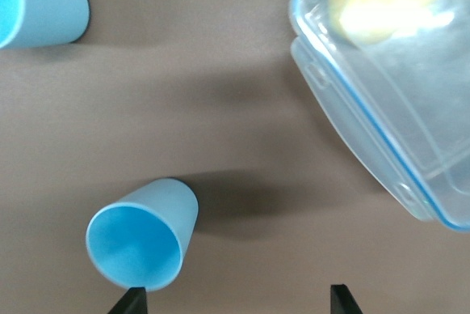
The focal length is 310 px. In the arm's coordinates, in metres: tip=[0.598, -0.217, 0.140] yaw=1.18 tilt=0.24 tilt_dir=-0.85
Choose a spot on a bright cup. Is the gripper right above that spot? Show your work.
Bright cup: at (139, 235)
Spot straight below the gripper: (263, 188)
Error right in the image: about -0.112 m
Error up in the image: about -0.034 m
Image right, in the arm's axes = (cos(yaw), sin(yaw)) = (cos(1.18), sin(1.18)) = (0.381, 0.925)
Image up, in the arm's axes = (-sin(yaw), cos(yaw)) = (-0.925, 0.381)
Move = error right * image right + error up * image up = -0.112 * (0.381, 0.925) + (-0.034) * (-0.925, 0.381) = (-0.011, -0.117) m
Target = tip + move = (0.598, -0.217) + (-0.011, -0.117) = (0.587, -0.334) m
Distance to move = sqrt((-0.011)^2 + (-0.117)^2) = 0.118 m
Lined up (within 0.02 m)? 0.118 >= 0.02, so no
